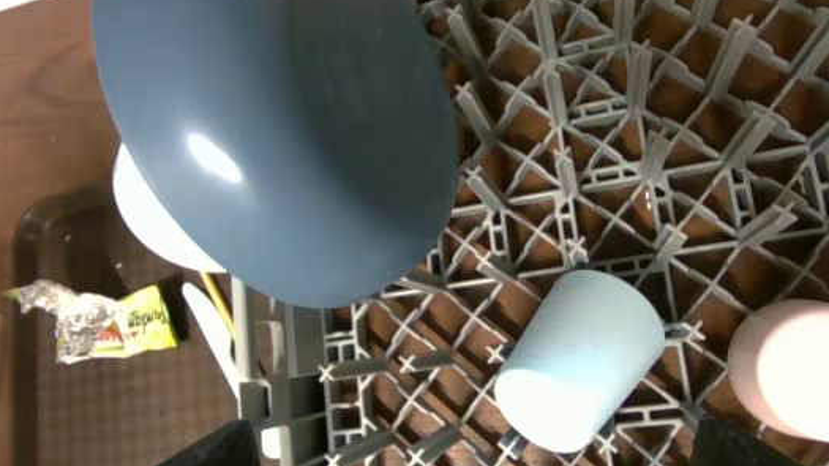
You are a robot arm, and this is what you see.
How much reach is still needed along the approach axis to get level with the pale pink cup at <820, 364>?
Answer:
approx. 11.2 cm
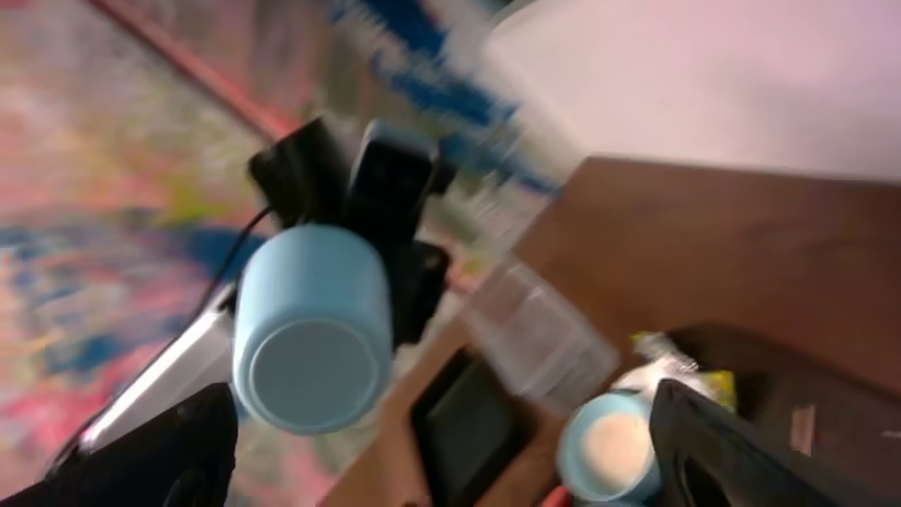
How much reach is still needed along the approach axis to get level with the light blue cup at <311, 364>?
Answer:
approx. 6.2 cm
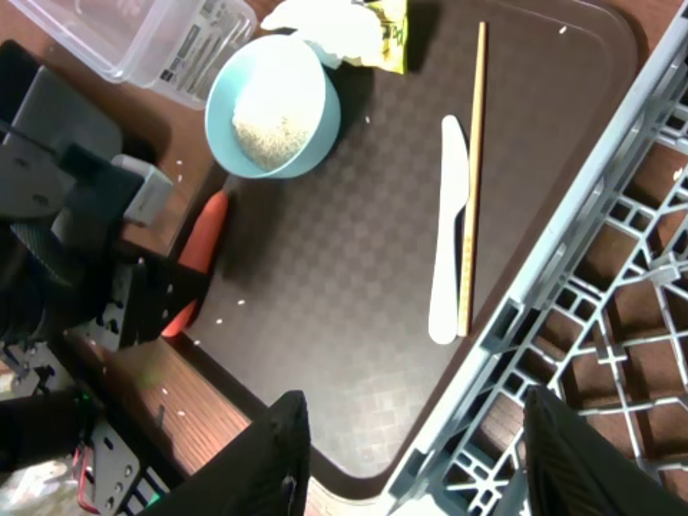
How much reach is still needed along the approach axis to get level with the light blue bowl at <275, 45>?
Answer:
approx. 34.4 cm
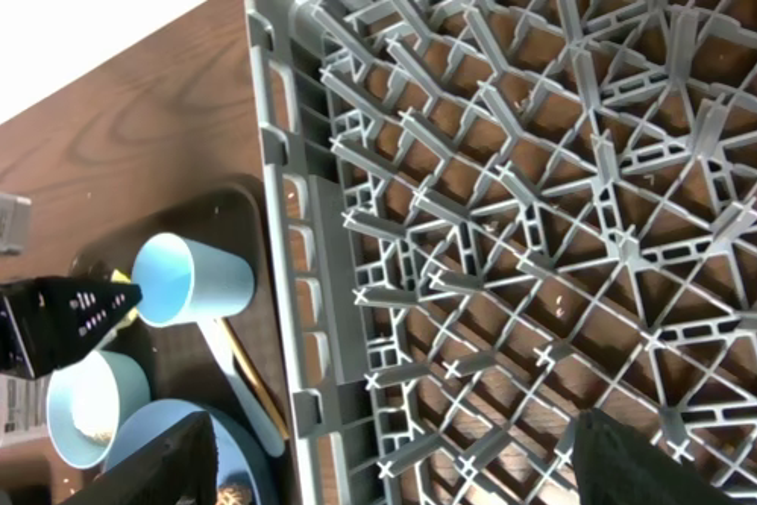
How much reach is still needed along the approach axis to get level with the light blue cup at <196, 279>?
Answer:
approx. 28.1 cm
